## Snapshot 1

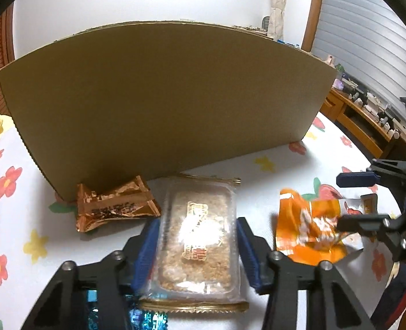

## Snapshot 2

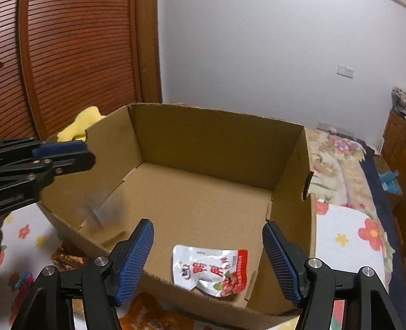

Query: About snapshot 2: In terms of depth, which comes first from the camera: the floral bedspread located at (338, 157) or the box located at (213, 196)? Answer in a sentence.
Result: Of the box located at (213, 196) and the floral bedspread located at (338, 157), the one nearer the lens is the box.
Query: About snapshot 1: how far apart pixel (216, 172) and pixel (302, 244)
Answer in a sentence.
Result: Taking depth into account, pixel (216, 172) and pixel (302, 244) are 0.101 m apart.
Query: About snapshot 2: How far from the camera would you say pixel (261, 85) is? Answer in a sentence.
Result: Pixel (261, 85) is at a depth of 1.747 m.
